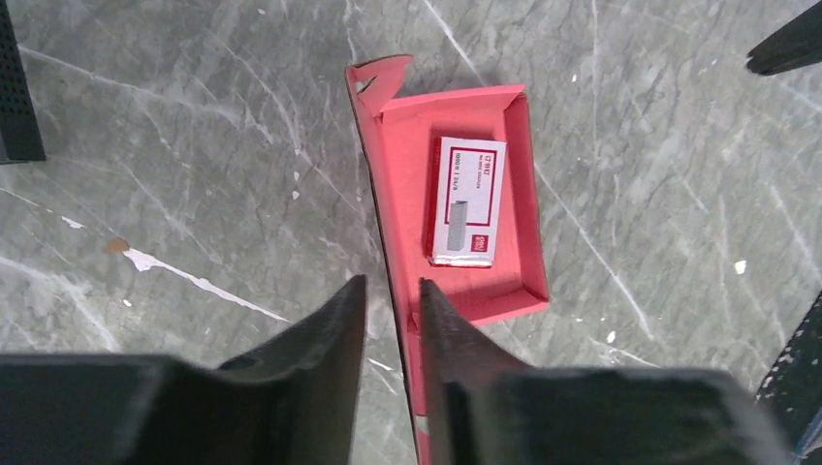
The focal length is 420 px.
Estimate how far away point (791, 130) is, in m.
0.281
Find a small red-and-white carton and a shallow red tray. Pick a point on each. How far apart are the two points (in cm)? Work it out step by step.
Small red-and-white carton: at (469, 159), depth ≈ 23.2 cm
Shallow red tray: at (497, 293), depth ≈ 26.3 cm
Gap in the image plane ≈ 8.1 cm
Depth gap = 26.3 - 23.2 = 3.1 cm
Total distance = sqrt(gap in the image plane^2 + depth gap^2) = sqrt(8.1^2 + 3.1^2) = 8.7 cm
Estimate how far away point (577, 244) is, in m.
0.270
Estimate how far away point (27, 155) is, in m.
0.203
